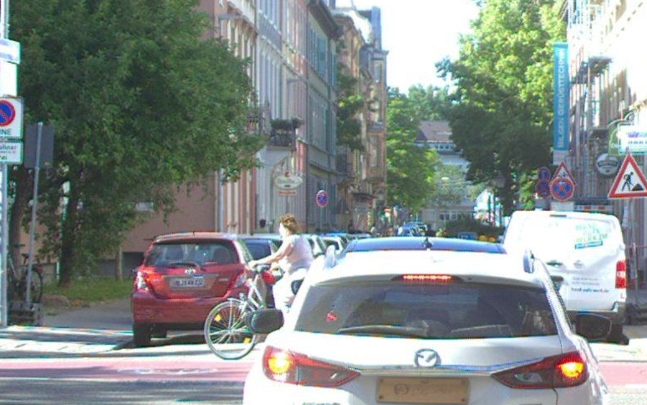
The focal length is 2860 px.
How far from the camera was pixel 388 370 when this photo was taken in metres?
13.6

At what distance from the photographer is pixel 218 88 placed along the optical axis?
51.7m

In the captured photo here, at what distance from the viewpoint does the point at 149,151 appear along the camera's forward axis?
169ft

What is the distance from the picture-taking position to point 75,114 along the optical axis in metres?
50.8

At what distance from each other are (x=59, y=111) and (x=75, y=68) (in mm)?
1014

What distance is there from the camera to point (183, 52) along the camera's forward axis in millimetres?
51884

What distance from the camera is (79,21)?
5123cm

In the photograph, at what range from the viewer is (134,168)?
198 feet

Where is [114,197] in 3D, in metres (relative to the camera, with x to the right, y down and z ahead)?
(-4.37, -0.08, 60.68)

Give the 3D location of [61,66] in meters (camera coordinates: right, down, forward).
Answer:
(-4.60, -2.36, 50.76)

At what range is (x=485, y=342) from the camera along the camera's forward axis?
13.6 metres

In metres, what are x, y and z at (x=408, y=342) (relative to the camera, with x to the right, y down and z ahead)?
(0.41, 0.66, 13.69)

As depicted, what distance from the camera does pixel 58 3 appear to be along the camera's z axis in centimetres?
5135
